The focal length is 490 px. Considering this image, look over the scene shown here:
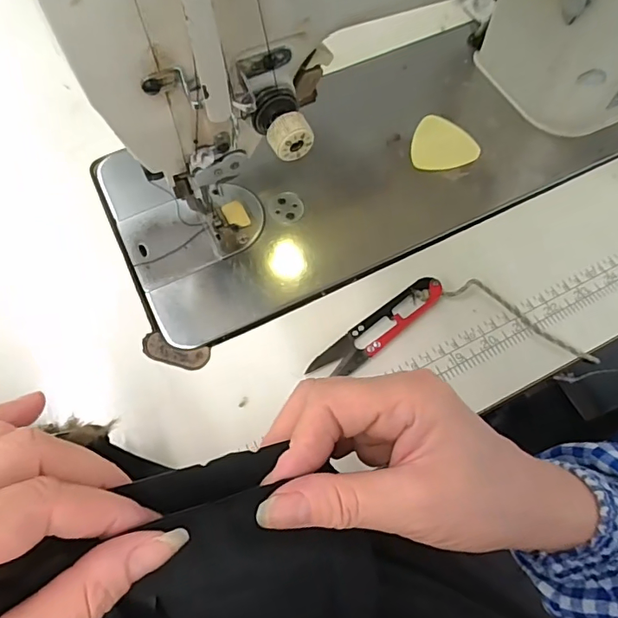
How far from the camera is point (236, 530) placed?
19.0cm

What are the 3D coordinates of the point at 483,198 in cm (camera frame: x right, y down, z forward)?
(13.2, -8.4, 37.1)

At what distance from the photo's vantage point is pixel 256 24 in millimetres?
196

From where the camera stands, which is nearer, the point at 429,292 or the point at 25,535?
the point at 25,535

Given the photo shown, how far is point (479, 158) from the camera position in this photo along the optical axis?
0.383 m

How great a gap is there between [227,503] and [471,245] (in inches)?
9.66

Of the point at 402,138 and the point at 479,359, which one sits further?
the point at 402,138

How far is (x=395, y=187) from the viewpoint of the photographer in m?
0.381

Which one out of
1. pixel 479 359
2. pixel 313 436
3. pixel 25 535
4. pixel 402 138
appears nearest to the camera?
pixel 25 535

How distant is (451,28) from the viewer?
17.67 inches

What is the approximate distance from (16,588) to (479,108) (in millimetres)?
428

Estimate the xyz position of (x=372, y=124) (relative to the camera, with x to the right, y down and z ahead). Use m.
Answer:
(0.052, -0.151, 0.399)

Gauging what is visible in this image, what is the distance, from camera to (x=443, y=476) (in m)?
0.194

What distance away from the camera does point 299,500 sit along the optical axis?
188 millimetres

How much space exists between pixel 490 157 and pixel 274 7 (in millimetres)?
247

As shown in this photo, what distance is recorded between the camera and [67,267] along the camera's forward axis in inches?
18.06

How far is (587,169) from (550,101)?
0.060 metres

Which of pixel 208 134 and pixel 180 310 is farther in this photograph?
pixel 180 310

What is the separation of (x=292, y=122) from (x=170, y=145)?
2.59 inches

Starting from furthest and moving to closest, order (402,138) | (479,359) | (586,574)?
(402,138) → (479,359) → (586,574)

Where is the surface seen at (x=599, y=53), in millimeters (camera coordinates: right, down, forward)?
(200, -177, 338)

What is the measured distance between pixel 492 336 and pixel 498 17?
259 mm

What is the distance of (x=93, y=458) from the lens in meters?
0.186
